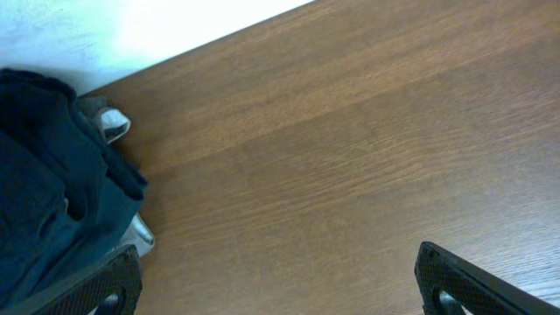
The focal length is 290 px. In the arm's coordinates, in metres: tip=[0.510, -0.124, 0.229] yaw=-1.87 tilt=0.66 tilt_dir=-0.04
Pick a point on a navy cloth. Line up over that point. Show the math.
Navy cloth: at (73, 188)
Going straight down, the gripper lands at: (319, 224)
Error right in the picture ≈ -0.279 m
Error up in the picture ≈ 0.035 m
Picture right, in the arm's axes = (cos(yaw), sin(yaw)) = (cos(-1.87), sin(-1.87)) = (-0.295, -0.956)
Picture up, in the arm's axes = (-sin(yaw), cos(yaw)) = (0.956, -0.295)
Move = error right × picture right + error up × picture up = -0.279 × (-0.295, -0.956) + 0.035 × (0.956, -0.295) = (0.116, 0.256) m
Target = tip + move = (0.510, -0.124) + (0.116, 0.256) = (0.626, 0.132) m
Length of the move = √(0.116² + 0.256²) = 0.281 m
Lined up before the move (within 0.02 m)? 0.281 ≥ 0.02, so no
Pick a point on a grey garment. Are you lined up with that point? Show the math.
Grey garment: at (108, 121)
Going straight down, the gripper lands at: (319, 224)
Error right in the picture ≈ -0.267 m
Error up in the picture ≈ 0.124 m
Picture right, in the arm's axes = (cos(yaw), sin(yaw)) = (cos(-1.87), sin(-1.87)) = (-0.295, -0.956)
Picture up, in the arm's axes = (-sin(yaw), cos(yaw)) = (0.956, -0.295)
Move = error right × picture right + error up × picture up = -0.267 × (-0.295, -0.956) + 0.124 × (0.956, -0.295) = (0.197, 0.219) m
Target = tip + move = (0.510, -0.124) + (0.197, 0.219) = (0.707, 0.095) m
Length of the move = √(0.197² + 0.219²) = 0.295 m
Lined up (within 0.02 m)? 0.295 ≥ 0.02, so no
